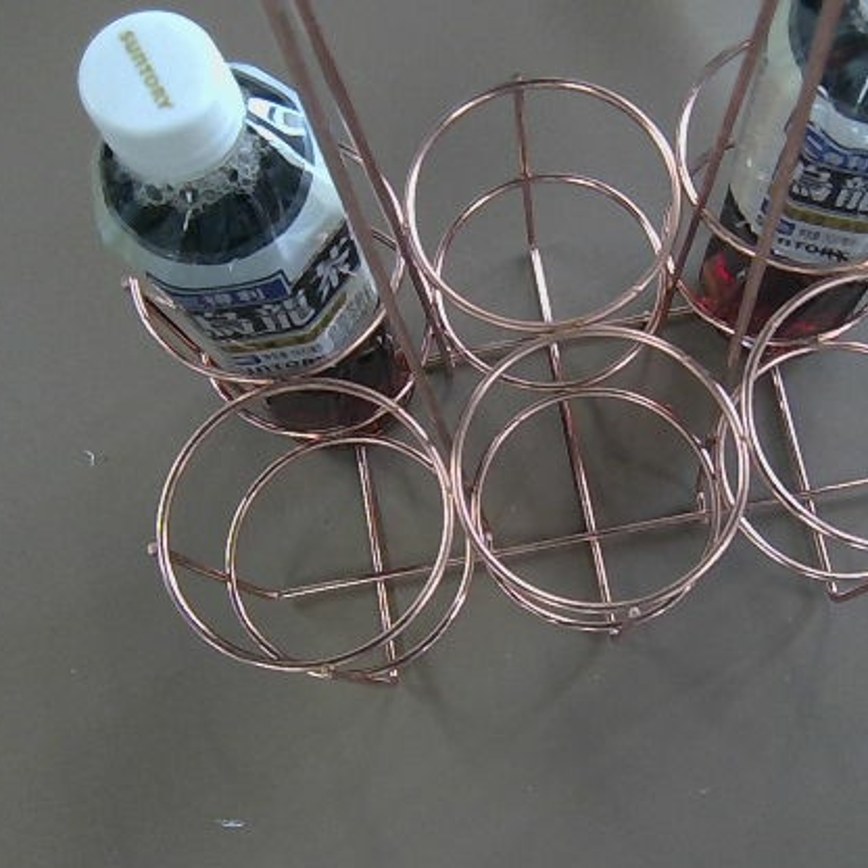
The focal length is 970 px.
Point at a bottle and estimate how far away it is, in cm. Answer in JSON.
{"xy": [215, 199], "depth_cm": 22.3}
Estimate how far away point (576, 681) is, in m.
0.38
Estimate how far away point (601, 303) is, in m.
0.42
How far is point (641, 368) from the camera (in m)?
0.41
